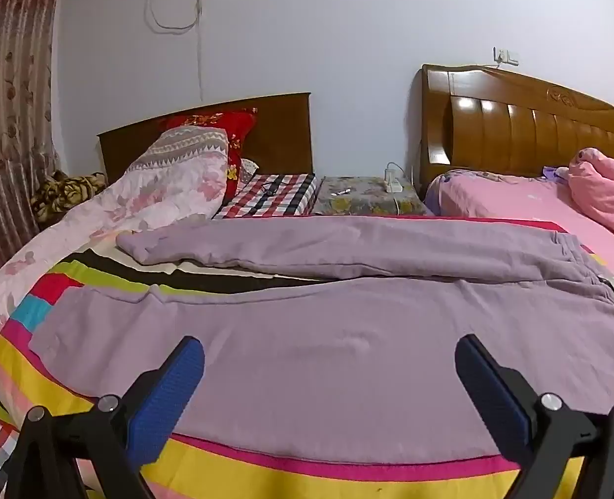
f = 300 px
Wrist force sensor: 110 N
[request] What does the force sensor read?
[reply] The wrist force sensor reads 110 N.
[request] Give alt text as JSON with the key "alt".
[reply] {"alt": "A light purple garment spread out on colorful striped bedding in a bedroom"}
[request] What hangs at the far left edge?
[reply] A patterned curtain
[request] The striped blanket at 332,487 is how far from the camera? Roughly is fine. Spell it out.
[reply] seventeen centimetres
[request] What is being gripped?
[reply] Nothing
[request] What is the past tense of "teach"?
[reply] Taught
